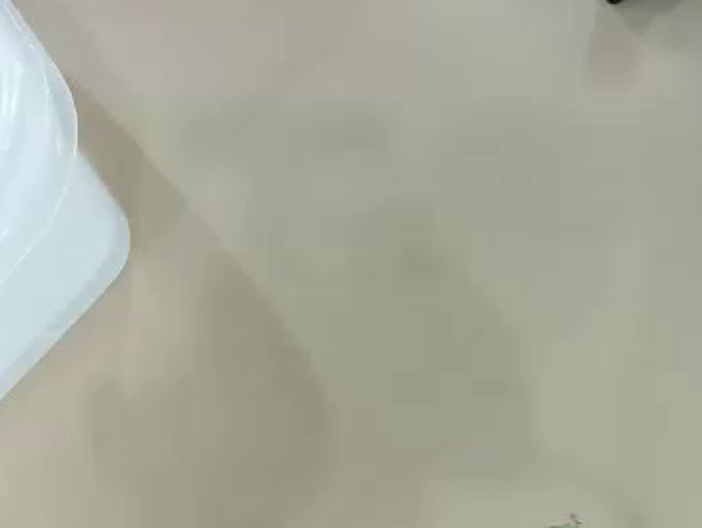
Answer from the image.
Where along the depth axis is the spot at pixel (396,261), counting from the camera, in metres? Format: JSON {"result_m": 0.253}
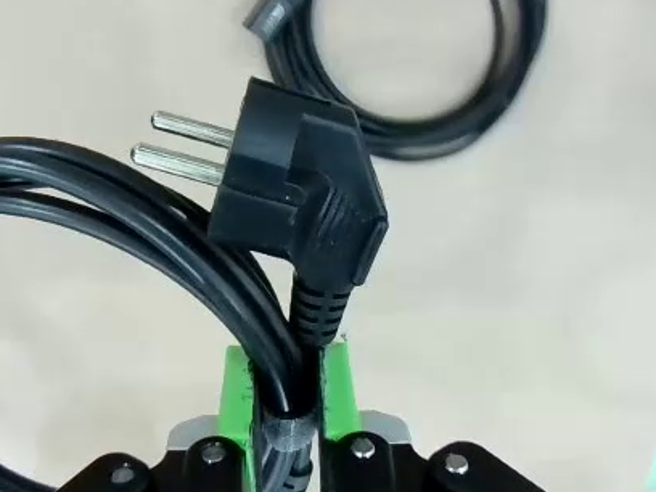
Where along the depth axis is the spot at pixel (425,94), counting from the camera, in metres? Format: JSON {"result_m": 0.311}
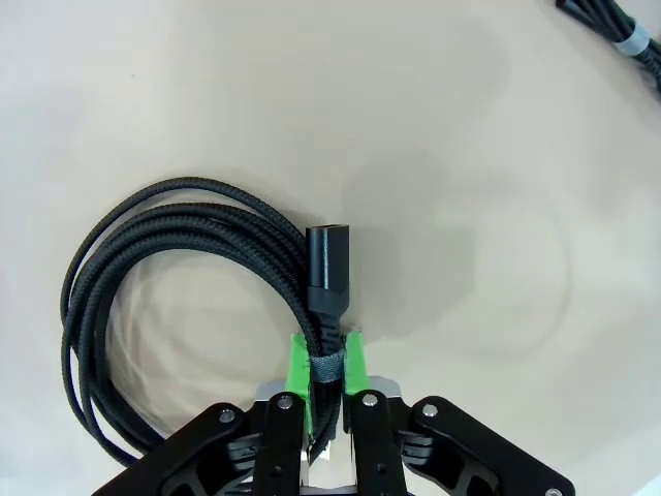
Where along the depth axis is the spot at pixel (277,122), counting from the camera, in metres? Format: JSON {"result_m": 0.134}
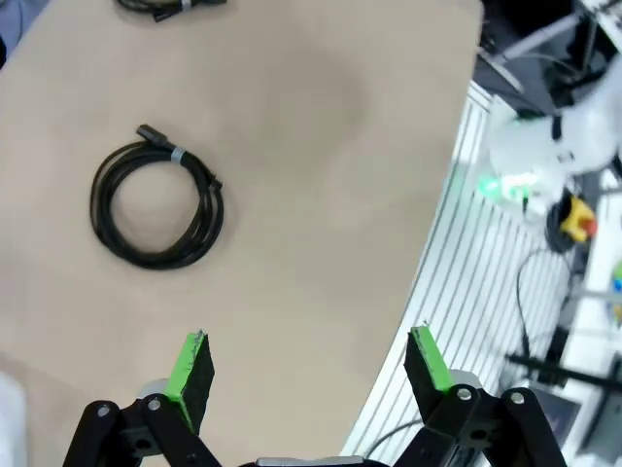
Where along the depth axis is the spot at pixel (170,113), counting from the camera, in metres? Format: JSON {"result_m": 0.349}
